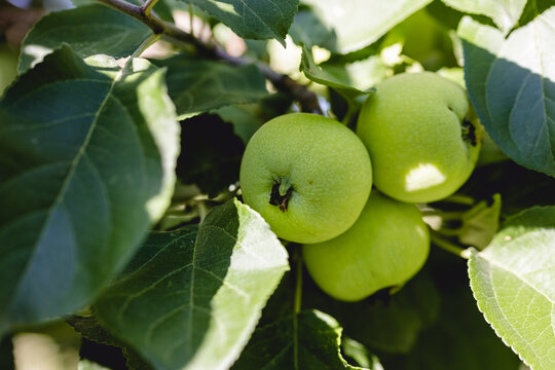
Please give distance of the green leaf located at 83,34 from the apple cluster located at 345,173.
Options: 0.098 metres | 0.158 metres | 0.254 metres | 0.410 metres
Answer:
0.158 metres
Which is further into the scene, the apple located at 419,137 or the green leaf located at 83,34?
Options: the green leaf | the apple
Answer:
the green leaf
How far back from the lens is the spot at 14,292?
Options: 0.230 metres | 0.482 metres | 1.013 metres | 2.129 metres
Answer:
0.230 metres
